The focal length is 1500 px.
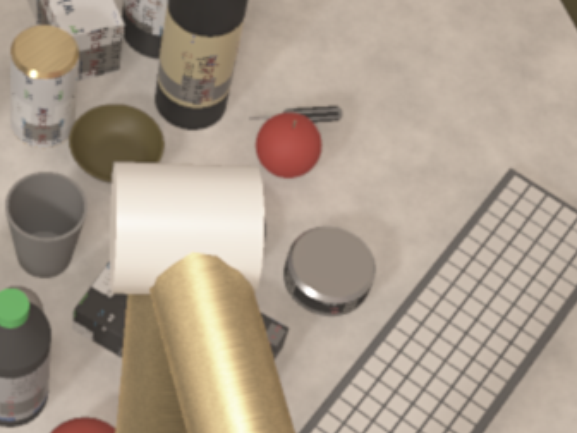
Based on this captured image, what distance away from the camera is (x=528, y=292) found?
58.03 inches

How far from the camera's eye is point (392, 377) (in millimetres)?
1399

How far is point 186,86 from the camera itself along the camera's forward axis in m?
1.48

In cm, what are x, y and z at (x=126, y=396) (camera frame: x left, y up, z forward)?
(8.5, -9.4, 78.2)

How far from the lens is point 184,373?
682mm

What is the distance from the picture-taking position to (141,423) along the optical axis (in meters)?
0.78

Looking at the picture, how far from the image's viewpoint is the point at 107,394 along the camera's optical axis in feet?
4.47

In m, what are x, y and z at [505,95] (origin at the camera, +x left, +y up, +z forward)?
(-0.229, 0.129, 1.625)

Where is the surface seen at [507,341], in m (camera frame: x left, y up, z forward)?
(-0.205, -0.117, 1.444)

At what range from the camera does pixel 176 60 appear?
145.4 centimetres

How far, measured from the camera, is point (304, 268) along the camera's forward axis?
142.6cm

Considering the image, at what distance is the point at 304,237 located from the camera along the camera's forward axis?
4.741ft
